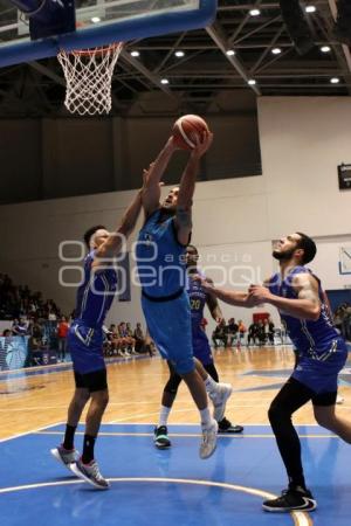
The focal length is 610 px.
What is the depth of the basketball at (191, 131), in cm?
399.0
